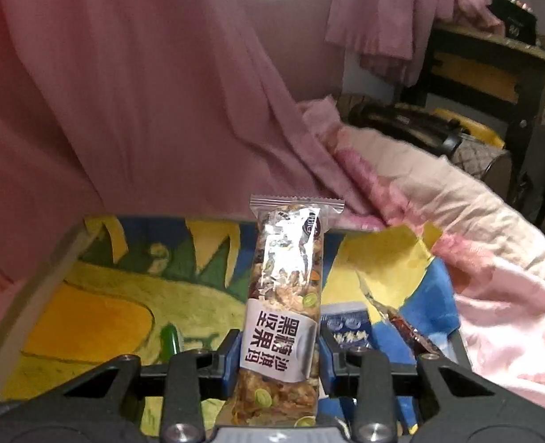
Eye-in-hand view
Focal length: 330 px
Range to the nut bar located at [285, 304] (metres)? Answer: 0.147 m, roughly.
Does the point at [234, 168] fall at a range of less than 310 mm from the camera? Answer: No
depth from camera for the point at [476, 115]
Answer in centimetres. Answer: It's 60.3 cm away.
